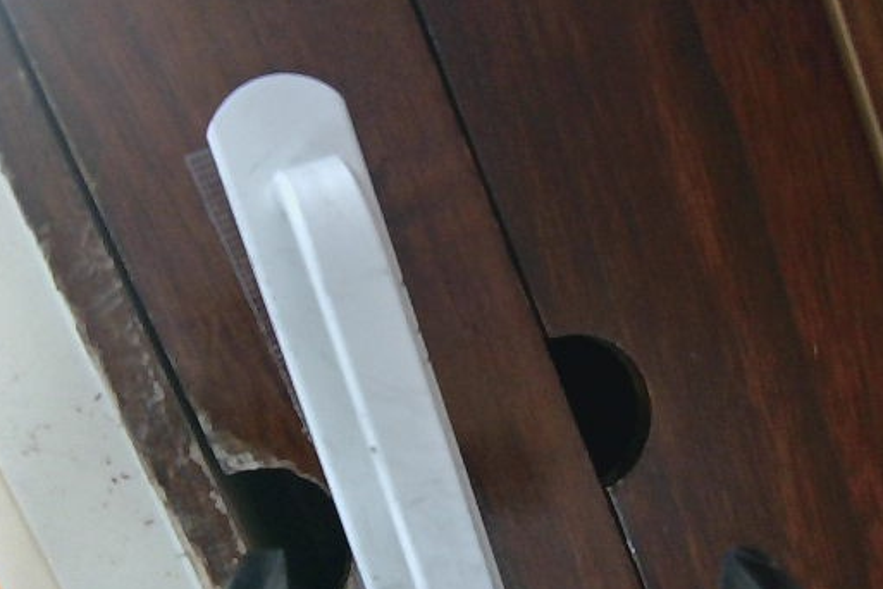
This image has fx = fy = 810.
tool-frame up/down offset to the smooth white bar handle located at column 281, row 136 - 8.2 centimetres up
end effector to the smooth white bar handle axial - 2.2 centimetres
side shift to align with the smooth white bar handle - 4.5 centimetres left
